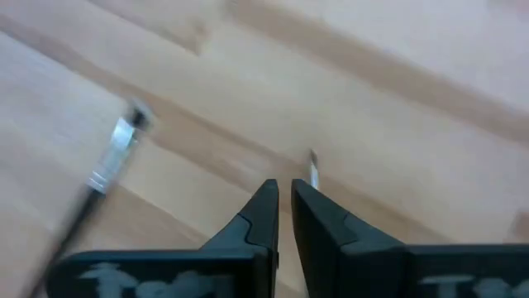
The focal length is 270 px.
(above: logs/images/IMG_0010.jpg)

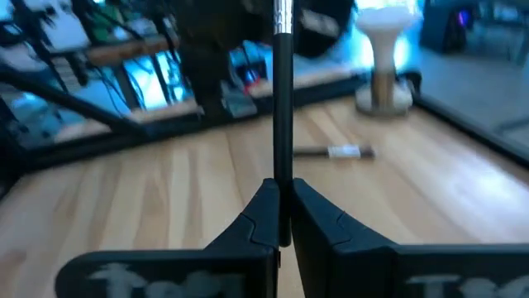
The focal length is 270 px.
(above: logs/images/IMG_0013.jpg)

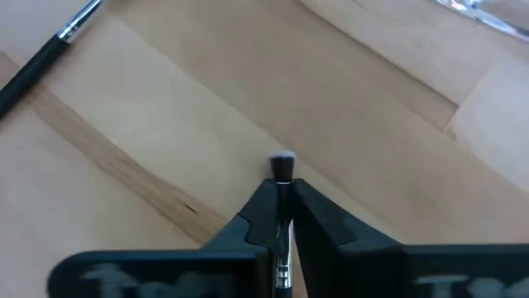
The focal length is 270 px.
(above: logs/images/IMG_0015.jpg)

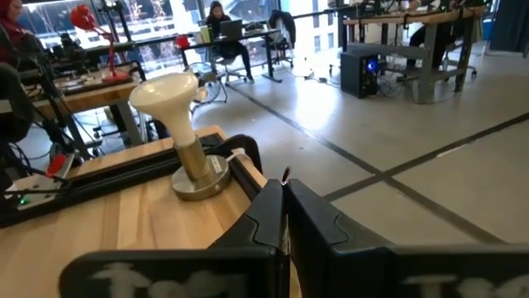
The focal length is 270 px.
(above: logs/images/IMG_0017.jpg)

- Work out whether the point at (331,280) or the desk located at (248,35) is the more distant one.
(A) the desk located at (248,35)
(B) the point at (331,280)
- A
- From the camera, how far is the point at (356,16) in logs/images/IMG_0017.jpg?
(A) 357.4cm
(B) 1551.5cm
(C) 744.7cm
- A
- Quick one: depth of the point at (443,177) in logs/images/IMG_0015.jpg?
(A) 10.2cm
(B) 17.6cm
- A
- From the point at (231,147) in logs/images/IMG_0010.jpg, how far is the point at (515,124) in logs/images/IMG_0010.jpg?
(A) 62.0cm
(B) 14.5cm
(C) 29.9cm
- B
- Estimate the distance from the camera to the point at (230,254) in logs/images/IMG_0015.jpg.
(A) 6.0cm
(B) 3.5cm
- B
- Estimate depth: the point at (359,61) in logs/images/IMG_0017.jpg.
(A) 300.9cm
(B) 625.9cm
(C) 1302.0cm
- A
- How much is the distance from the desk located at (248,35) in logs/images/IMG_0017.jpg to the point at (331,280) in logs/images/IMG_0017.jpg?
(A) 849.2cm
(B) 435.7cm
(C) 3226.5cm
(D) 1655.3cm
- B
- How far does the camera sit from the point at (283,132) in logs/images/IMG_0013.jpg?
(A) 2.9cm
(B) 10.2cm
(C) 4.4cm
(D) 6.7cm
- B
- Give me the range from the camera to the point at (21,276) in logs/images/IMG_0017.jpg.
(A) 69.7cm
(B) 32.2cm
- B
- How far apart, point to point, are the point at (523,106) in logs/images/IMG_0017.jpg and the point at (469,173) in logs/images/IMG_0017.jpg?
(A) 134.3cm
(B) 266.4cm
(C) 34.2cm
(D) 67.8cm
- A
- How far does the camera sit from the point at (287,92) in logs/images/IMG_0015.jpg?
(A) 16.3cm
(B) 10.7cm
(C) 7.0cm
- B
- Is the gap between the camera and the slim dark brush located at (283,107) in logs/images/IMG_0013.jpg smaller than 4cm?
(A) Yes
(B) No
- B
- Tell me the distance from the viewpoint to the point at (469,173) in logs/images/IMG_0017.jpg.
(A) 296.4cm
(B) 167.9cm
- B
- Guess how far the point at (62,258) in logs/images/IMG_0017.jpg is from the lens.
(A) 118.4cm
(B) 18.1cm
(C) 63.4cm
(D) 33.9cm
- D
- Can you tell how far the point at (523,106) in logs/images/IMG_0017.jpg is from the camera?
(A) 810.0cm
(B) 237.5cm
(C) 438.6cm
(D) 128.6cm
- B
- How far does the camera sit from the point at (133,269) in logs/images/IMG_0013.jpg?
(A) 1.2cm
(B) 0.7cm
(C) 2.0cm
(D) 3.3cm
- D
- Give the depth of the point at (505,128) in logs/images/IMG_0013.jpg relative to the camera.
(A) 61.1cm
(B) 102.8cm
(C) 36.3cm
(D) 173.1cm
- D
